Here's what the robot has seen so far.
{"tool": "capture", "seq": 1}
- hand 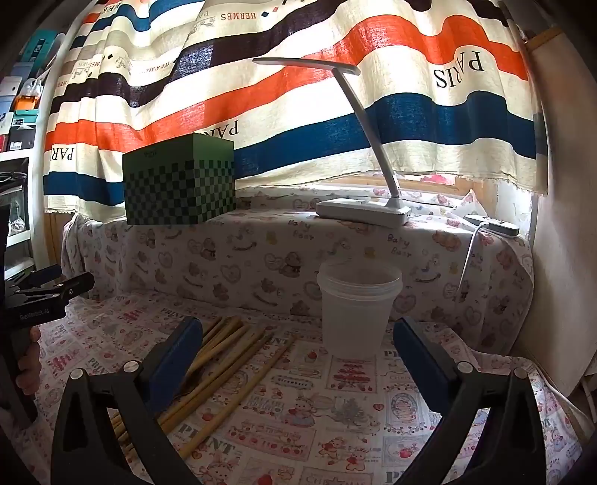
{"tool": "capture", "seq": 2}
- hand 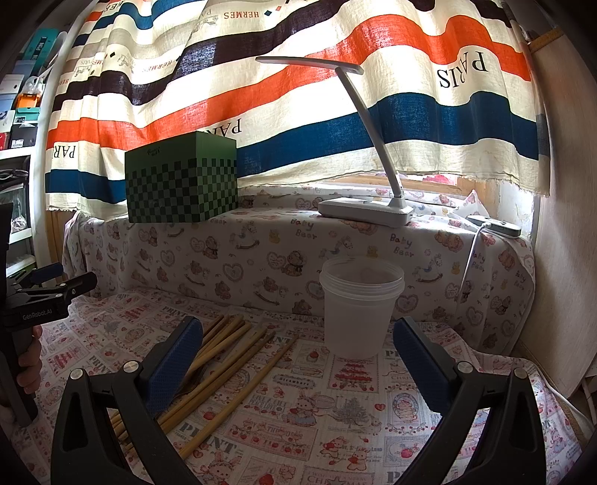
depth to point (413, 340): 3.2 in
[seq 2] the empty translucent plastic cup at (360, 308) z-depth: 8.5 in
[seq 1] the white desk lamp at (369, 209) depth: 11.1 in
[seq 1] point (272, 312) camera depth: 13.6 in
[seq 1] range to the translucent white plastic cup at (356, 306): 8.5 in
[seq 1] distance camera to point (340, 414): 6.6 in
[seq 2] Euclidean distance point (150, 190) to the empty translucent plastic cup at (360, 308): 13.6 in
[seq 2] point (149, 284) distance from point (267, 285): 10.3 in
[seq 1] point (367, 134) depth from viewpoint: 10.8 in
